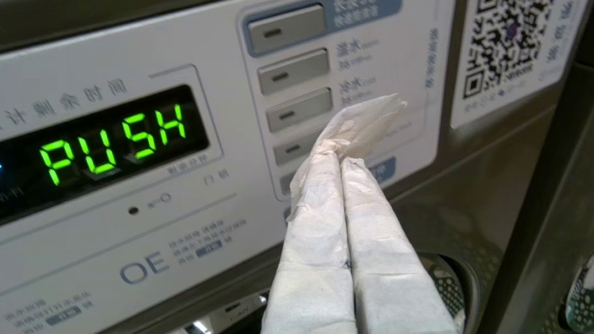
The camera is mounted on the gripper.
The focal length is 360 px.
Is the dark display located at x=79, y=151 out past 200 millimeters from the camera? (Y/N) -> N
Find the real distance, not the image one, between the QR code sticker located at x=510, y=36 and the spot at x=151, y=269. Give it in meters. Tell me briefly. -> From the QR code sticker located at x=510, y=36 to the spot at x=151, y=269 it is 0.210 meters.
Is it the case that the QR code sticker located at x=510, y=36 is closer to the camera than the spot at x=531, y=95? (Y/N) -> Y
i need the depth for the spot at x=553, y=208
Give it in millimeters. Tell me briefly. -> The depth of the spot at x=553, y=208 is 366 millimeters.
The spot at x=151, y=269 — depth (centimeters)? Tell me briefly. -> In camera coordinates, the spot at x=151, y=269 has a depth of 13.9 centimeters.
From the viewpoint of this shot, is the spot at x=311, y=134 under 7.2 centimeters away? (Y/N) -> N
